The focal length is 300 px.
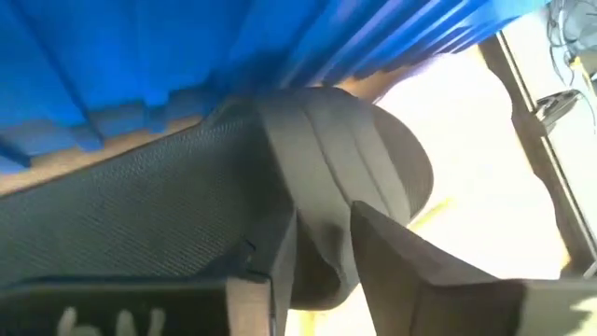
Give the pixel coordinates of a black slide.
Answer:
[345, 177]

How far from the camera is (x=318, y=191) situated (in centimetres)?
11.3

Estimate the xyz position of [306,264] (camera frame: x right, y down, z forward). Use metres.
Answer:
(0.003, 0.034, 0.105)

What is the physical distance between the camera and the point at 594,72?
2.24 meters

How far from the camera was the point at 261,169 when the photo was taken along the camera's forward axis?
112mm

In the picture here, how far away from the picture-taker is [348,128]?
0.13 meters

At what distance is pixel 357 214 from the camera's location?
3.81 inches

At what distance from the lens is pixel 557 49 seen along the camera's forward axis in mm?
2183

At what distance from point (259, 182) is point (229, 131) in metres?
0.03

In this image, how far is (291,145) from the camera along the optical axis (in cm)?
11.5

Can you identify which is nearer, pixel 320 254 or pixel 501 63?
pixel 320 254

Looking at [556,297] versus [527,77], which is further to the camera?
[527,77]

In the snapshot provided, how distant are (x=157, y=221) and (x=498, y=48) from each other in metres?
0.38

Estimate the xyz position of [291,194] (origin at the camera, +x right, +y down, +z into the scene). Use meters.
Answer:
(-0.002, 0.010, 0.108)

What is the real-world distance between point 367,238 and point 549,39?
2.92 m

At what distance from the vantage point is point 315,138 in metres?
0.12

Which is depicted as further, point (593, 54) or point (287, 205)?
point (593, 54)

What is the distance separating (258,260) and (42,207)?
85mm
